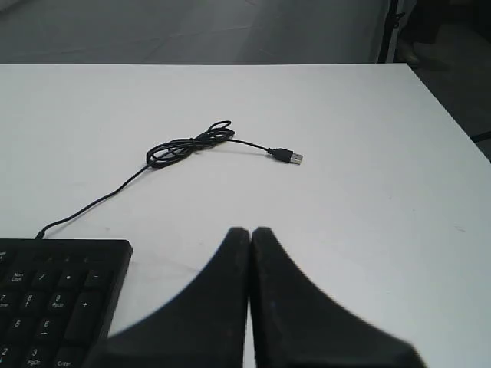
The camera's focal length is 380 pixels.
the keyboard seen at (54,299) distance from fingertips:
18.9 cm.
